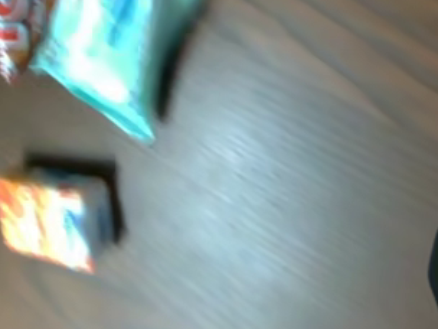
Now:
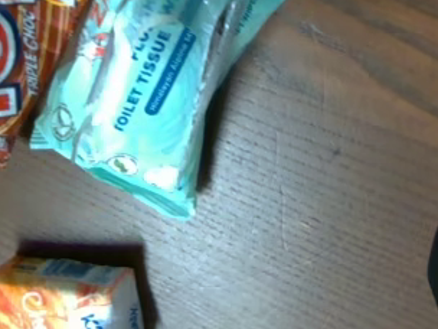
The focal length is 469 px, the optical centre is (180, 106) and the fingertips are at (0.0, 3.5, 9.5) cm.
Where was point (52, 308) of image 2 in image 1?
[39, 199]
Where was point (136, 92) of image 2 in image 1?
[101, 28]
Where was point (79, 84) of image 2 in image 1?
[63, 21]
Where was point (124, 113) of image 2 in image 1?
[93, 44]
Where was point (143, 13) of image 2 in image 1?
out of view
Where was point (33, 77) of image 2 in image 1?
[38, 17]
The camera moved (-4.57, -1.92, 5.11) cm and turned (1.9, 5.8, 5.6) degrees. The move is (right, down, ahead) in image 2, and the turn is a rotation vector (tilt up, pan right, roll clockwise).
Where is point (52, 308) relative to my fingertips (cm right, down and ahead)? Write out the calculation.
In image 1: (39, 199)
Lens distortion: small
With the camera's turn undone = (39, 199) rotated by (-1.9, -5.8, -5.6) degrees = (-5, 235)
Parallax in y = 235 − 308 = -73 px
Pixels from centre = 235 − 106 = 129 px
Depth = (focal length × move down − pixels from centre × move ahead) / parallax = (469 × (-1.92) − 129 × 5.11) / (-73) = (-900.48 − 659.19) / (-73) = -1559.67 / (-73) = 21.4 cm
Right of the camera = (x − centre x) × depth / focal length = (52 − 180) × 21.4 / 469 = -5.8 cm
Down from the camera = (y − centre y) × depth / focal length = (308 − 106) × 21.4 / 469 = 9.2 cm
From the fingertips = (right, down, depth) − fingertips = (-5.8, 9.2, 21.4) − (0.0, 3.5, 9.5) = (-5.8, 5.7, 11.9) cm
Would the fingertips close on that exact spot? no
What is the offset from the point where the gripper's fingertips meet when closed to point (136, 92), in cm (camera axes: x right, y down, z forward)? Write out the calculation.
In image 1: (101, 28)
Lens distortion: small
With the camera's turn undone = (101, 28) rotated by (-1.9, -5.8, -5.6) degrees = (45, 53)
Parallax in x = 45 − 136 = -91 px
Pixels from centre = 45 − 180 = -135 px
Depth = (focal length × move right − pixels from centre × move ahead) / parallax = (469 × (-4.57) − (-135) × 5.11) / (-91) = (-2143.33 − (-689.85)) / (-91) = -1453.48 / (-91) = 16.0 cm
Right of the camera = (x − centre x) × depth / focal length = (136 − 180) × 16.0 / 469 = -1.5 cm
Down from the camera = (y − centre y) × depth / focal length = (92 − 106) × 16.0 / 469 = -0.5 cm
From the fingertips = (right, down, depth) − fingertips = (-1.5, -0.5, 16.0) − (0.0, 3.5, 9.5) = (-1.5, -4.0, 6.5) cm
Would the fingertips close on that exact spot? no
